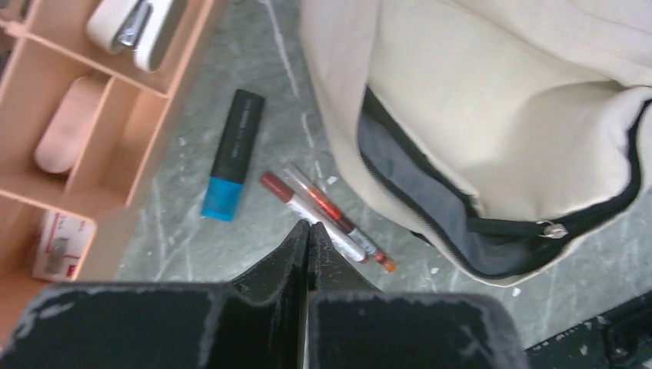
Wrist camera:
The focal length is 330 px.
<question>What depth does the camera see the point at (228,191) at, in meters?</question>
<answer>0.264 m</answer>
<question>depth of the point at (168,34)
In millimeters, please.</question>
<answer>219 mm</answer>
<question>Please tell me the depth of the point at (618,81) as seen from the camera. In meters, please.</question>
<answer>0.273 m</answer>
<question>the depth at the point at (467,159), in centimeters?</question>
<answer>30.0 cm</answer>
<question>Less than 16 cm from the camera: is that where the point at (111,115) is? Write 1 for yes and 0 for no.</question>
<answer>0</answer>
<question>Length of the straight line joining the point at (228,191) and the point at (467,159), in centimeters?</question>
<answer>21.1 cm</answer>
